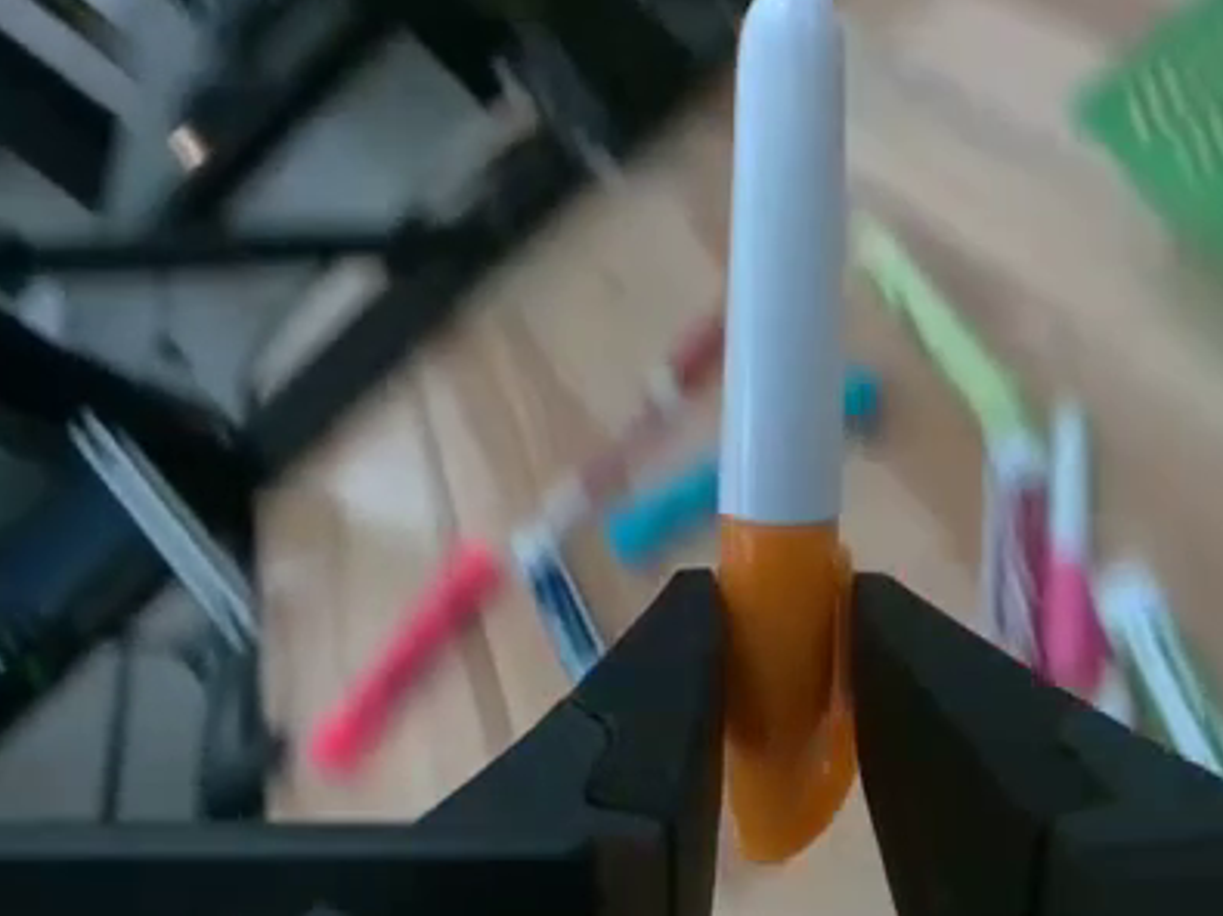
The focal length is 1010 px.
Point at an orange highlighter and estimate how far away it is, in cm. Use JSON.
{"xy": [784, 561], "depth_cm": 9.7}
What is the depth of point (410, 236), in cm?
57.8
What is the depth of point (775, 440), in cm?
9.6
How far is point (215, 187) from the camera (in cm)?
93.7
